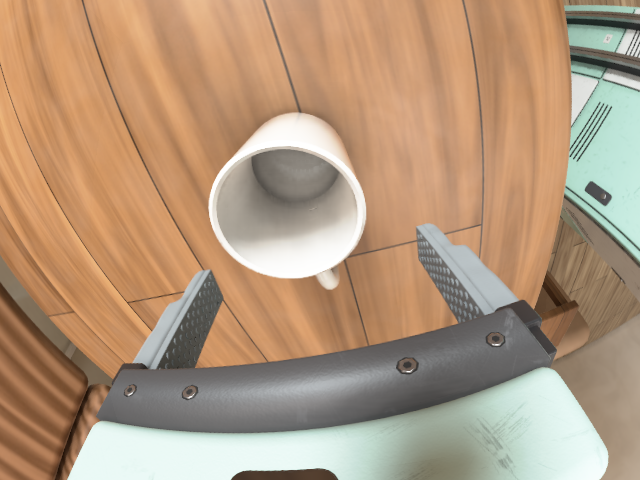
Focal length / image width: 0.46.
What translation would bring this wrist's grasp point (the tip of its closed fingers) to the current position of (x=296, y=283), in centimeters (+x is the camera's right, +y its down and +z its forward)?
(-2.0, 3.1, 13.9)

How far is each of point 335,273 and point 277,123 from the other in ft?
0.35

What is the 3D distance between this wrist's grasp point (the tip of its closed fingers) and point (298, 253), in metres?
0.03

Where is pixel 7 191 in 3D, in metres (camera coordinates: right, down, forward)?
(-0.396, -0.061, 0.212)

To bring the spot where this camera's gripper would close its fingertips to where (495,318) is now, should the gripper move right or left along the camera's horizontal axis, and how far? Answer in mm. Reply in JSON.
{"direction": "right", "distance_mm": 45}

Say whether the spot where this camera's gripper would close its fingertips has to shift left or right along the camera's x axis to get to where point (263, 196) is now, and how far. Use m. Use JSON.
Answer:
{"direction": "left", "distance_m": 0.040}

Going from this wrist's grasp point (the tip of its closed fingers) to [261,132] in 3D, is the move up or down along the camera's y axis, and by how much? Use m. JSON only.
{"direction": "up", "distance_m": 0.072}

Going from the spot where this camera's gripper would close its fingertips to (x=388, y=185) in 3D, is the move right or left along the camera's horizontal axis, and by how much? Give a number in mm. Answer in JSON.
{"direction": "right", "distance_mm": 59}

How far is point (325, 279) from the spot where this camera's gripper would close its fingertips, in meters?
0.03

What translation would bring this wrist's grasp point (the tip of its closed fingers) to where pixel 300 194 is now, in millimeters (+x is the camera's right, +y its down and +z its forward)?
(-12, -49, 77)

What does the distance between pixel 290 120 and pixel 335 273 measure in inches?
4.15

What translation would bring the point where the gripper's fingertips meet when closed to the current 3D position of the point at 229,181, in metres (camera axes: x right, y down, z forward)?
(-0.047, -0.046, 0.004)

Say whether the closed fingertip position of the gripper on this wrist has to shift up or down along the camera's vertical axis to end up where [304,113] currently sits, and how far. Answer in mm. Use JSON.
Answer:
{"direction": "up", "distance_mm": 103}

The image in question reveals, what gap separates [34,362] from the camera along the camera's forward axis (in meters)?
0.38

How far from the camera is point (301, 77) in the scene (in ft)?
0.60

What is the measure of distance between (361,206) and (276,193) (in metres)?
0.11

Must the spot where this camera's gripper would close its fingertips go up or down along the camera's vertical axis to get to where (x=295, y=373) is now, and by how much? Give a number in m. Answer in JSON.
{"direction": "down", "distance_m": 0.016}

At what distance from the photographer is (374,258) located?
0.28 meters

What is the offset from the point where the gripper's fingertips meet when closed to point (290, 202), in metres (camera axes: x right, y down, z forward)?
(-0.020, -0.043, 0.080)

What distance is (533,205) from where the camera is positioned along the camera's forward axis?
0.24 metres
